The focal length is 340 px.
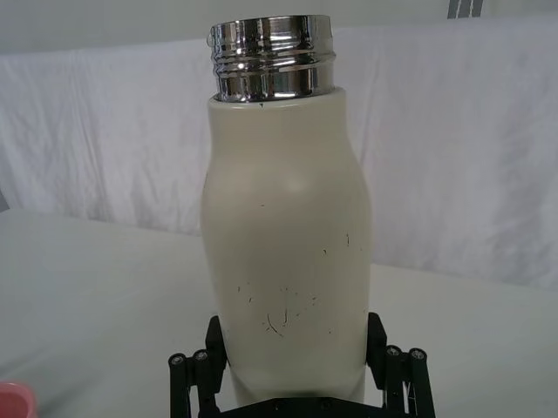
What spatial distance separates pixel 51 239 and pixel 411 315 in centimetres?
59.4

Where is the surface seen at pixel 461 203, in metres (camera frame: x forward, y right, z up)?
(0.470, 0.247, 0.015)

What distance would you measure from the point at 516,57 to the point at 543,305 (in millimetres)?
292

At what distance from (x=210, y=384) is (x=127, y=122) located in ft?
1.91

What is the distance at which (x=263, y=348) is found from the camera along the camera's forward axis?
0.14 metres

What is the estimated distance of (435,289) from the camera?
43.7 centimetres

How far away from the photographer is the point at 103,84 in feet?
1.98

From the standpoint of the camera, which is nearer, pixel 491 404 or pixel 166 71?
pixel 491 404

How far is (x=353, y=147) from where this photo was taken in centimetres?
48.4

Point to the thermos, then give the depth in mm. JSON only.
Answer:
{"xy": [288, 262], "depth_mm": 118}

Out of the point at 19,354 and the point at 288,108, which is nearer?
the point at 288,108

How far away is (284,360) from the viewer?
13.9cm

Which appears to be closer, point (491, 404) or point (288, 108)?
point (288, 108)

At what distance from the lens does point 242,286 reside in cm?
12.7

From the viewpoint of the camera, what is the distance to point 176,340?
1.204 feet

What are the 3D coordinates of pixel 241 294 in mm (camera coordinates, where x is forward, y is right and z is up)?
(130, -16, -30)

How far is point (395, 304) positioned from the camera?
0.41 m

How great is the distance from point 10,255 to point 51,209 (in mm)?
252
